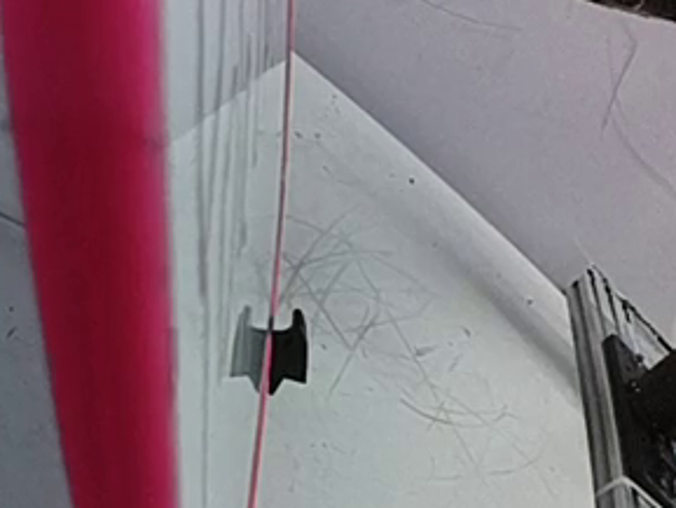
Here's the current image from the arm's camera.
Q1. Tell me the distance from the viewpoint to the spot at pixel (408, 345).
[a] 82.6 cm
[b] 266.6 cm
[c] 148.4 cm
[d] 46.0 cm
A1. d

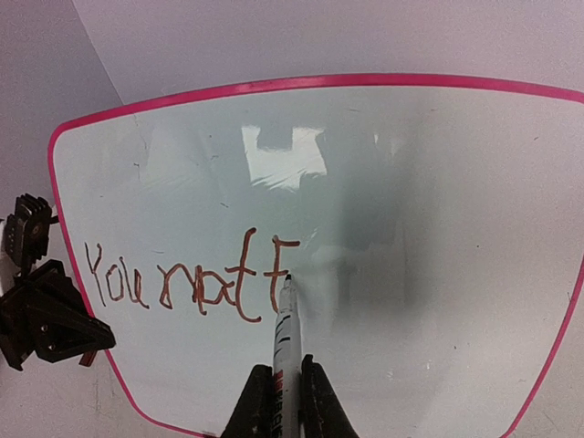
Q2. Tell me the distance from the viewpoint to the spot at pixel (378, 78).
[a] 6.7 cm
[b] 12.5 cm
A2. b

